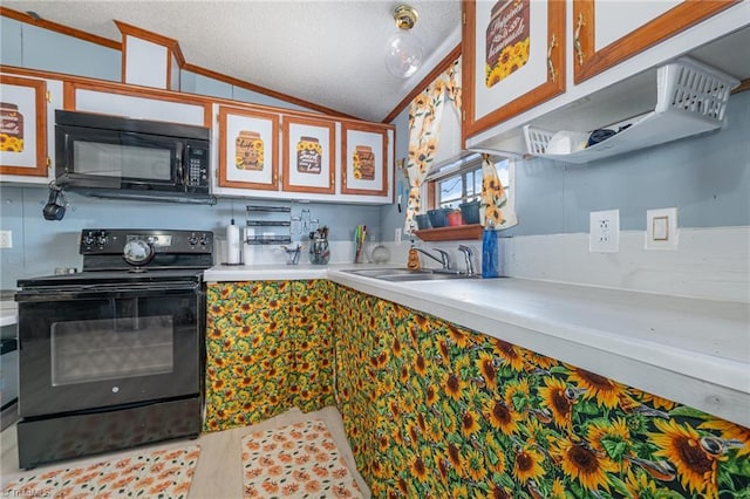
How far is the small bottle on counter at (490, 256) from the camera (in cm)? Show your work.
Edges: (489, 228), (490, 278)
Physical span ≈ 22.1 cm
Span in the image = √((490 − 489)² + (278 − 228)²) = 50 px
Focal length ≈ 320 px
Distance = focal length × physical span ÷ span in the image = 320 × 22.1 ÷ 50 = 141.4 cm
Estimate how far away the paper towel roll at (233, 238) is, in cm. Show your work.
Edges: (234, 219), (233, 265)
Physical span ≈ 34.0 cm
Span in the image = √((234 − 233)² + (265 − 219)²) = 46 px
Distance = focal length × physical span ÷ span in the image = 320 × 34.0 ÷ 46 = 236.5 cm
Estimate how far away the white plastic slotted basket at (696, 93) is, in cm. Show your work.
Edges: (657, 72), (739, 83)
Physical span ≈ 18.0 cm
Span in the image = √((739 − 657)² + (83 − 72)²) = 83 px
Distance = focal length × physical span ÷ span in the image = 320 × 18.0 ÷ 83 = 69.4 cm
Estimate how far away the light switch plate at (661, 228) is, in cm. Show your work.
Edges: (662, 208), (662, 249)
Physical span ≈ 11.2 cm
Span in the image = 249 − 208 = 41 px
Distance = focal length × physical span ÷ span in the image = 320 × 11.2 ÷ 41 = 87.4 cm
